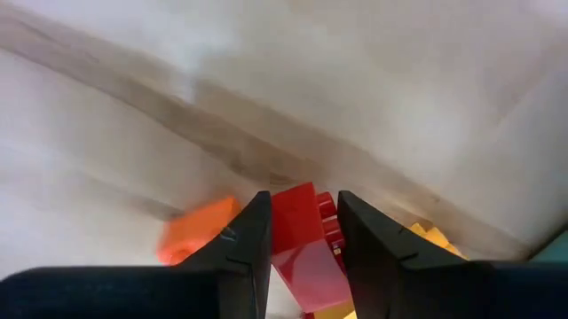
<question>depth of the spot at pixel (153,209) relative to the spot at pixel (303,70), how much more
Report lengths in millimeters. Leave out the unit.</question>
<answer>21</answer>
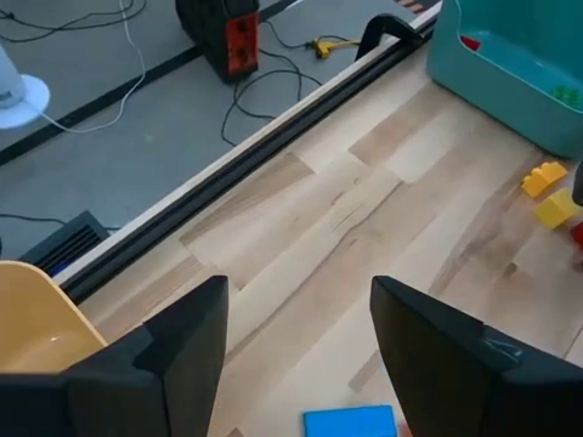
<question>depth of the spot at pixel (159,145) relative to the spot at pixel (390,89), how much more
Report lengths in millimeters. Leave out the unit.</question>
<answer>962</answer>
